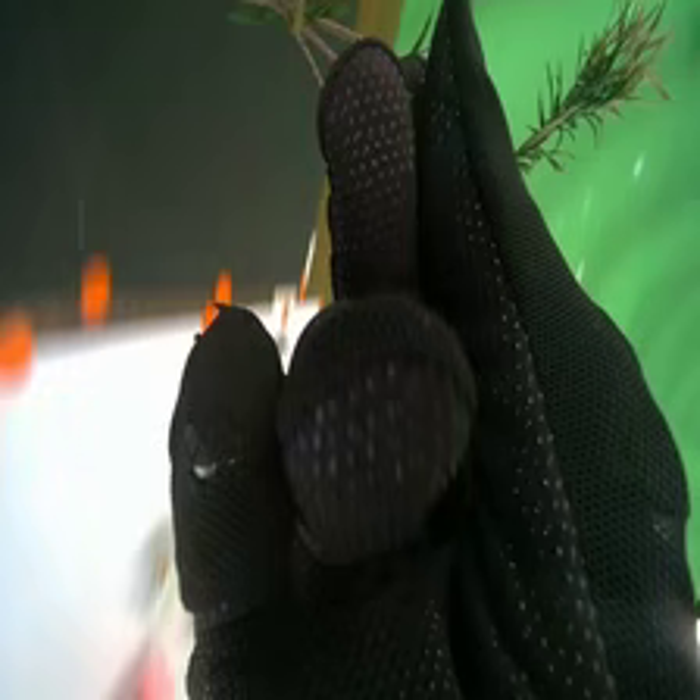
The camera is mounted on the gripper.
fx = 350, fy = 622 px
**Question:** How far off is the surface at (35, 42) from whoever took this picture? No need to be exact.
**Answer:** About 0.12 metres.

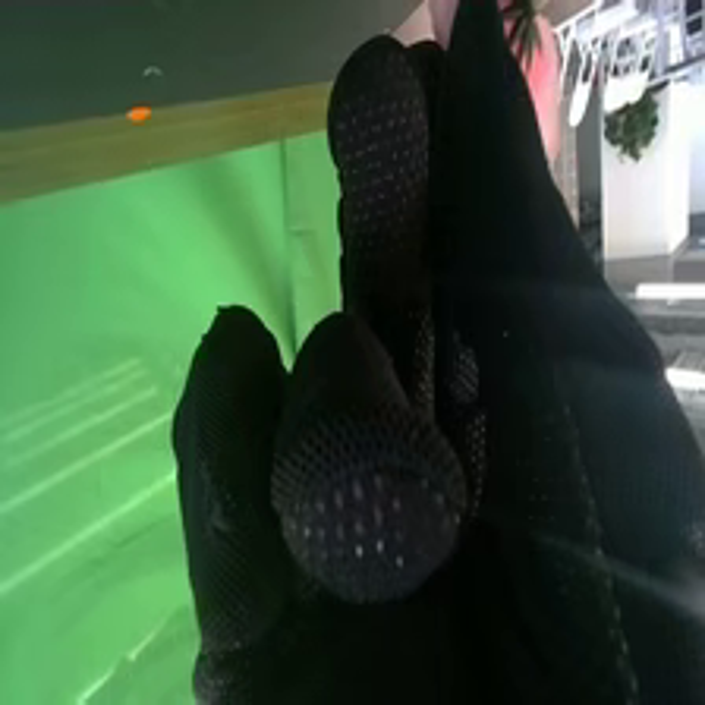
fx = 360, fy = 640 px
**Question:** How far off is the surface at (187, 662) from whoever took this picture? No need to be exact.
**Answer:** About 1.19 metres.

